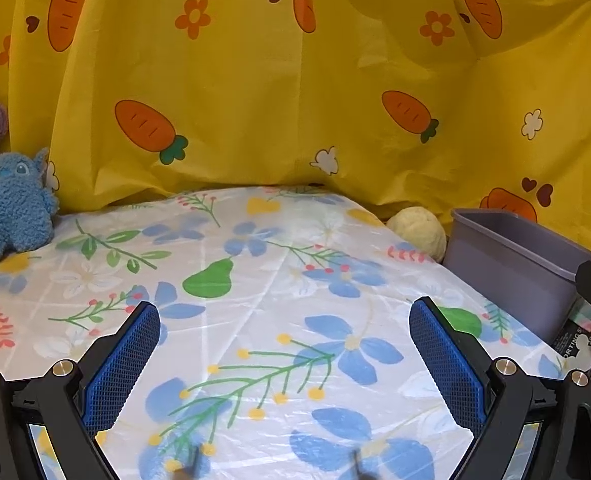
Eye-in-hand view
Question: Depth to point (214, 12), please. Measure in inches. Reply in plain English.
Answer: Estimated at 16.0 in.

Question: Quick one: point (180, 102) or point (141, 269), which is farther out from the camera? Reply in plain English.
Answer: That would be point (180, 102).

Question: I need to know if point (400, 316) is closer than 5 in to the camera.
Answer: No

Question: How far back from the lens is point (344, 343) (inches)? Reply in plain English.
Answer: It's about 11.3 in away.

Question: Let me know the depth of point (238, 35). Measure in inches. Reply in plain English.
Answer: The camera is 16.5 in from point (238, 35).

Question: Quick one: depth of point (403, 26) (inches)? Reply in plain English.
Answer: It's roughly 20.3 in from the lens.

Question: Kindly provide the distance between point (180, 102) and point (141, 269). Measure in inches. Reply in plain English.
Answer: My estimate is 12.7 in.

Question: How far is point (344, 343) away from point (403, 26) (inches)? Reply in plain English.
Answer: approx 24.7 in

